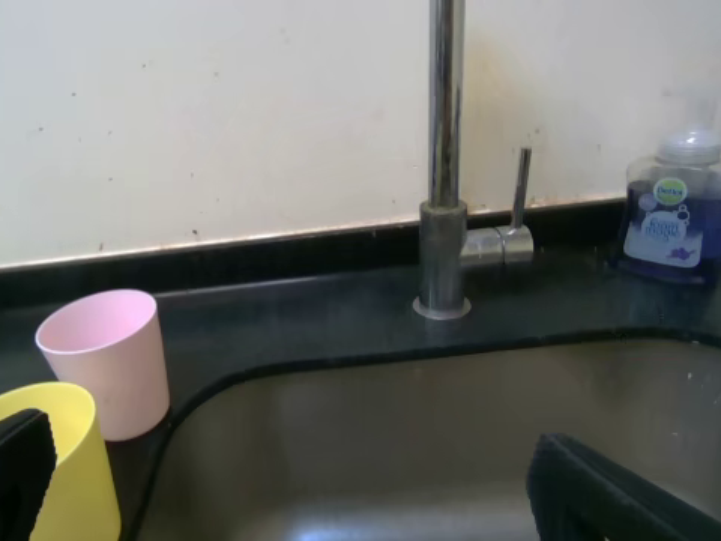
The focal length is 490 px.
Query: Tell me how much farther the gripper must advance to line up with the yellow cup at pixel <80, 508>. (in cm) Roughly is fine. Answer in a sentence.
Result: The fingertips would draw even with the yellow cup at pixel <80, 508> after a forward move of 7 centimeters.
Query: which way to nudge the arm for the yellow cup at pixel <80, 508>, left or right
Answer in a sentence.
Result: For alignment with the yellow cup at pixel <80, 508>, the direction of travel is left.
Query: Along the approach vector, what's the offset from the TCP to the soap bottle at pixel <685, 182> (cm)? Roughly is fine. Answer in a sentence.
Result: For the fingertips to be even with the soap bottle at pixel <685, 182>, the arm must advance 31 centimeters.
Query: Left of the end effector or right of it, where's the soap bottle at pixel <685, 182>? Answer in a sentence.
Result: From the hand's current position, the soap bottle at pixel <685, 182> is to the right.
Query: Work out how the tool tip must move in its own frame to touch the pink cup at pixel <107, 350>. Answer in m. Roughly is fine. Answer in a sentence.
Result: In gripper coordinates, the offset from the fingertips to the pink cup at pixel <107, 350> is 0.11 meters left, 0.10 meters down and 0.16 meters forward.
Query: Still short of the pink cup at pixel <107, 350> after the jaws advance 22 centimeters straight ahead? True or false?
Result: false
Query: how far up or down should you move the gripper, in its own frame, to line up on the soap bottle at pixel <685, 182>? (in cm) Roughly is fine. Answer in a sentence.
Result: The up/down move of the end effector in its own frame that lines it up with the soap bottle at pixel <685, 182> is 4 centimeters down.
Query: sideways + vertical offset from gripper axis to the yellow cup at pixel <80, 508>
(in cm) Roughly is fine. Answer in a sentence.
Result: In gripper coordinates, pointing the fingers straight at the yellow cup at pixel <80, 508> calls for a shift of 10 centimeters left and 12 centimeters down.
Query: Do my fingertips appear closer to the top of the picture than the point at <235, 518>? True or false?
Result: True.
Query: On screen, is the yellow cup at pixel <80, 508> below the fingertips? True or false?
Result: True.
